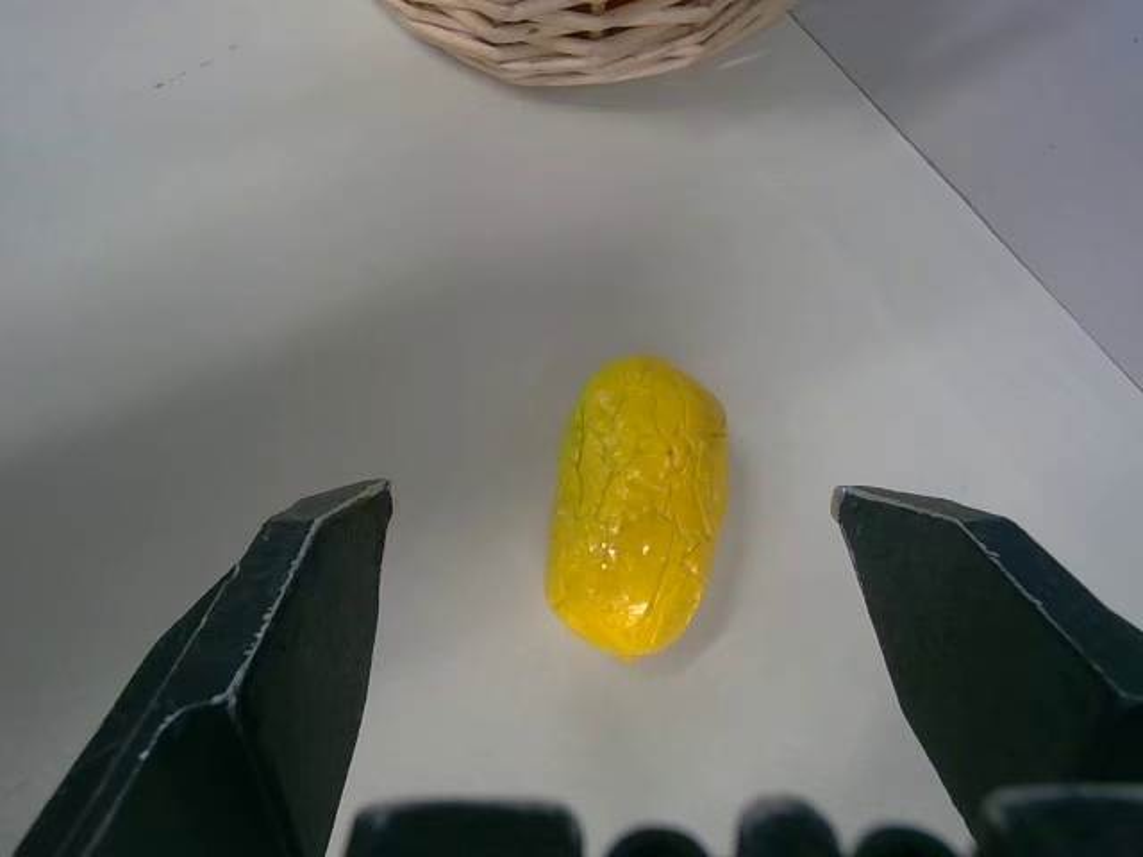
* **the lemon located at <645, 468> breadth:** 4 cm
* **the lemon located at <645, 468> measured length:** 8 cm
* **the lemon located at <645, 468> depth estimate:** 17 cm
